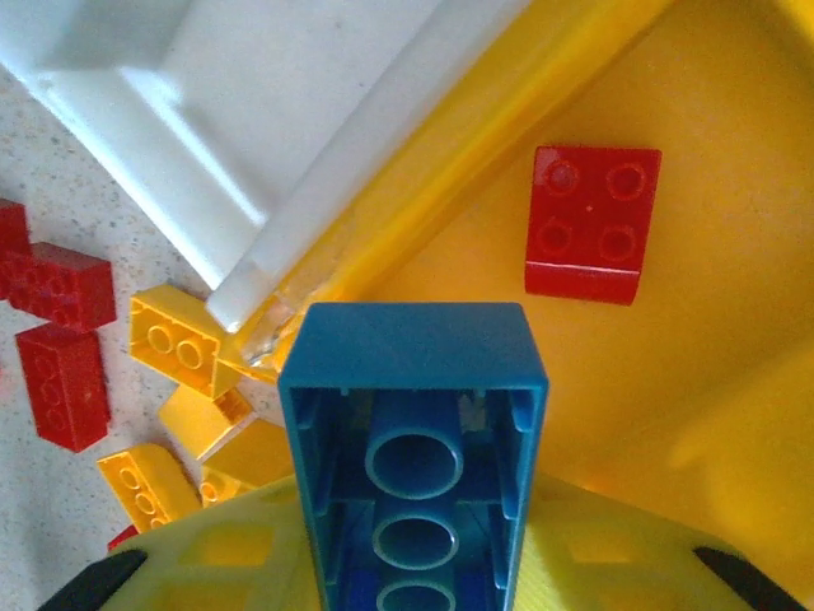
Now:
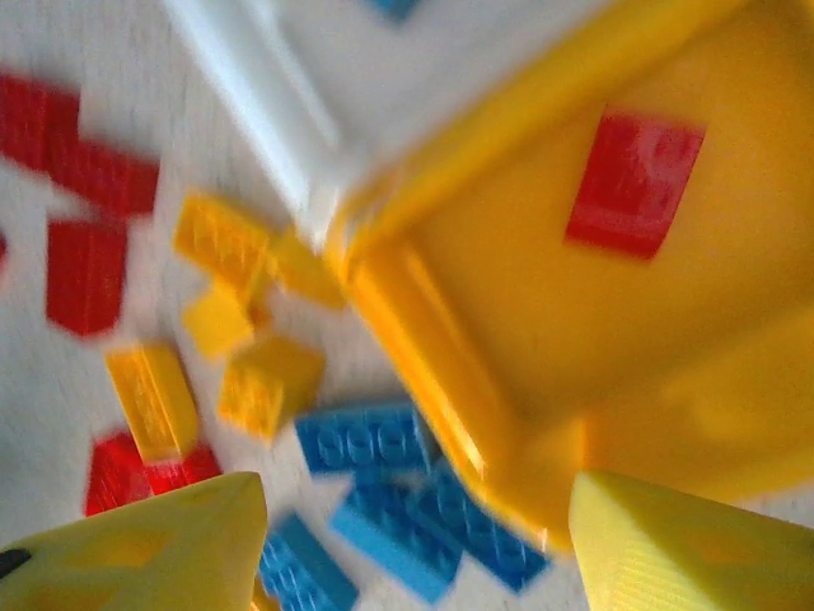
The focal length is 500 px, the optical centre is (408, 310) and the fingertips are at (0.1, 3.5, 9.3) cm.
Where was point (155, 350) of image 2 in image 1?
[148, 448]
